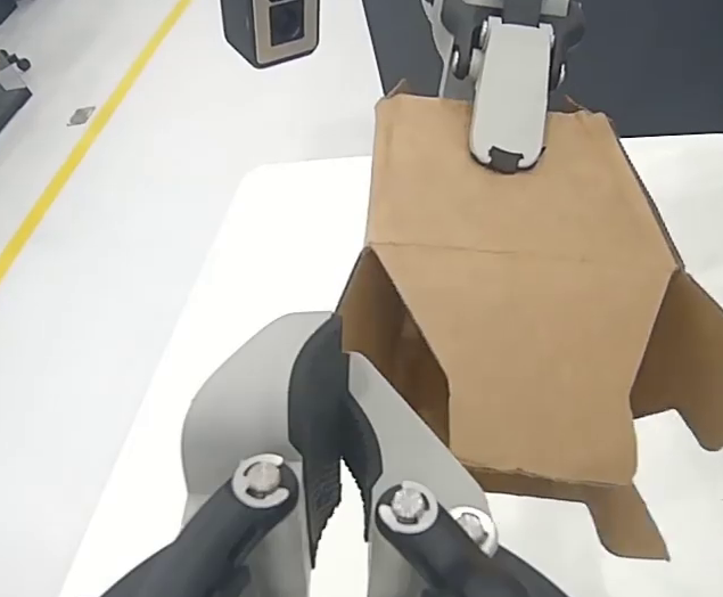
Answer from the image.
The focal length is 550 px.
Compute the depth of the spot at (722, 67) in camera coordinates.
About 1091 mm.
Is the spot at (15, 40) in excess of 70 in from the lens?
Yep.
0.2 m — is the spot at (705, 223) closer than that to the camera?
Nope.
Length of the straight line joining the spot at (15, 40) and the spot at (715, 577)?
About 4224 mm.
